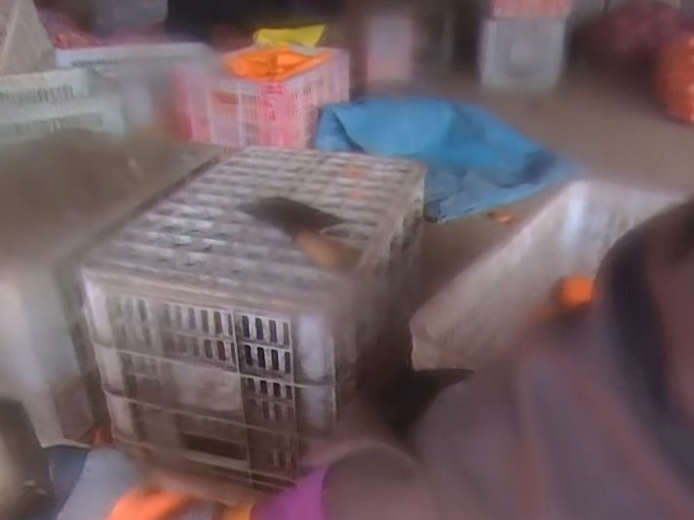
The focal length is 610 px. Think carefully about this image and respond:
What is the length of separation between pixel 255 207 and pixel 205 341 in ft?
0.75

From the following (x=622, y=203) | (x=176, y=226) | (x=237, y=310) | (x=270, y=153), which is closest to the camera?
(x=237, y=310)

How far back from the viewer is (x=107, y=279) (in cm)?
69.5

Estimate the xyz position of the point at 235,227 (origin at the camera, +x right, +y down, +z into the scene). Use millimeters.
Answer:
(-145, -42, 795)

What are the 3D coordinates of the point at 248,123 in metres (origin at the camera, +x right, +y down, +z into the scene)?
(-0.271, -0.375, 1.674)

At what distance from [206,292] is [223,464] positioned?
25.2 cm

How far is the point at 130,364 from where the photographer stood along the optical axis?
2.442ft

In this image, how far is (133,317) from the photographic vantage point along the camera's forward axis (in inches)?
28.86

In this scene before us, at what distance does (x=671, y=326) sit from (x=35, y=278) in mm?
729

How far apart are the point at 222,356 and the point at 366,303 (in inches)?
7.22

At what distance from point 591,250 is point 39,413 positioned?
0.80m

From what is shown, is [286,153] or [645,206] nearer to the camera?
[645,206]

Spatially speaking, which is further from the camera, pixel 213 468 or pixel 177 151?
pixel 177 151

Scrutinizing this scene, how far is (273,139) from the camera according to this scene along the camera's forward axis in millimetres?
1689

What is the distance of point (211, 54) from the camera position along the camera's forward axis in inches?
76.62

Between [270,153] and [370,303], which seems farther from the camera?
[270,153]

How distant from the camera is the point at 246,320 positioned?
2.159 ft

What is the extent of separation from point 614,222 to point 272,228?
515mm

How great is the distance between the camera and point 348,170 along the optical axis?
3.267ft

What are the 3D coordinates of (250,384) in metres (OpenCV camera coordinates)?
(-0.110, 0.143, 0.701)

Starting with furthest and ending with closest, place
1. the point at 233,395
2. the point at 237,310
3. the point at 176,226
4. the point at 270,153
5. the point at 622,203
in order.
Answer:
the point at 270,153, the point at 622,203, the point at 176,226, the point at 233,395, the point at 237,310

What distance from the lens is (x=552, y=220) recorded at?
88.2 centimetres

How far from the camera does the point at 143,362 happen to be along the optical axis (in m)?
0.74
